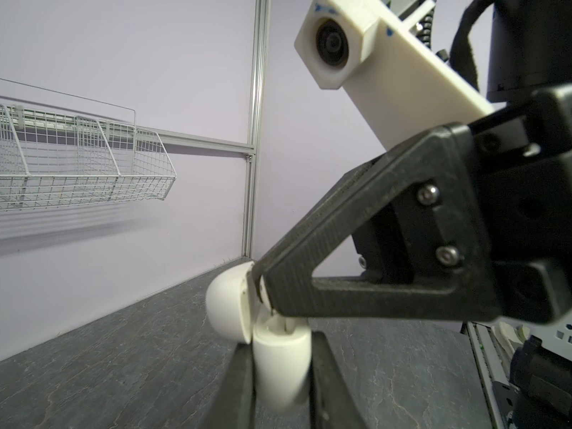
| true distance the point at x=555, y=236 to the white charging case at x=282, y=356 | 8.9 centimetres |
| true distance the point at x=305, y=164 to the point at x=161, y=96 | 46.4 centimetres |
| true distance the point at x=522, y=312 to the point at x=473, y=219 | 3.1 centimetres |
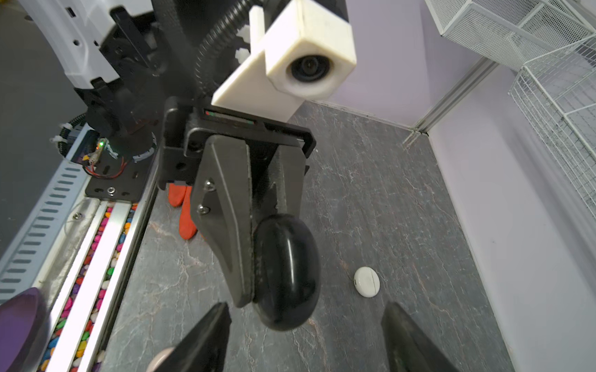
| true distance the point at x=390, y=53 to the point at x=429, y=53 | 10.6 centimetres |
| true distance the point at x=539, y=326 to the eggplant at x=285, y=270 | 64.5 centimetres |
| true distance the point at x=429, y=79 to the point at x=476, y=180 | 29.9 centimetres |
